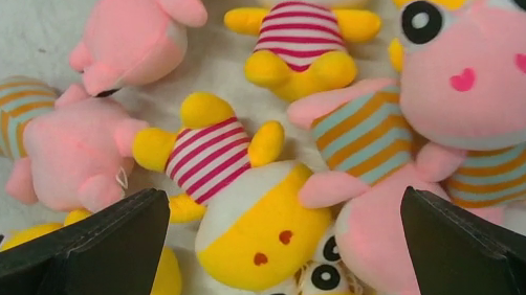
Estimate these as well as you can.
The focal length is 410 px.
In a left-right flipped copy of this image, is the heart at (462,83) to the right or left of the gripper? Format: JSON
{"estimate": "left"}
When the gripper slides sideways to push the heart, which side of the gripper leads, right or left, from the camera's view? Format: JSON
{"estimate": "right"}
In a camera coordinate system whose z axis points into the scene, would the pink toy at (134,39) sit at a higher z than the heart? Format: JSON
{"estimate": "yes"}
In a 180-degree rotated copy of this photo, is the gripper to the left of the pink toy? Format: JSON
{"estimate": "yes"}
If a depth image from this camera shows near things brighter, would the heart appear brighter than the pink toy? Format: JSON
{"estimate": "yes"}
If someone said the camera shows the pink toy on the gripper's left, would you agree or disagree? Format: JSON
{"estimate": "agree"}
